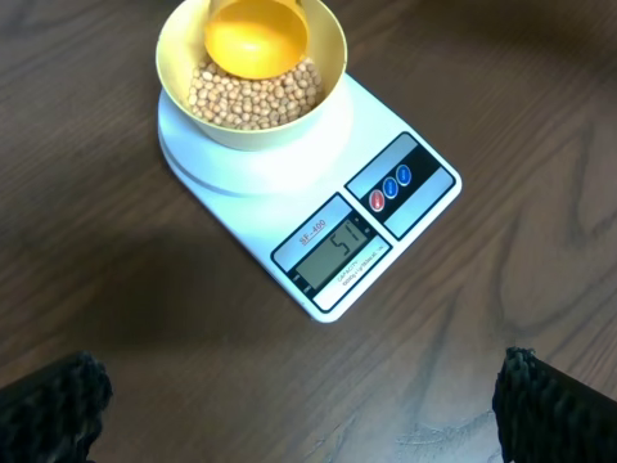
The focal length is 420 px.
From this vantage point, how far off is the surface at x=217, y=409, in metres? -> 0.266
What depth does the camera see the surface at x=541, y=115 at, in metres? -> 0.349
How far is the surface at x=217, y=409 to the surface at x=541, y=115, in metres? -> 0.340
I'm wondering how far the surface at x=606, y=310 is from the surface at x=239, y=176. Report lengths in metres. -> 0.274
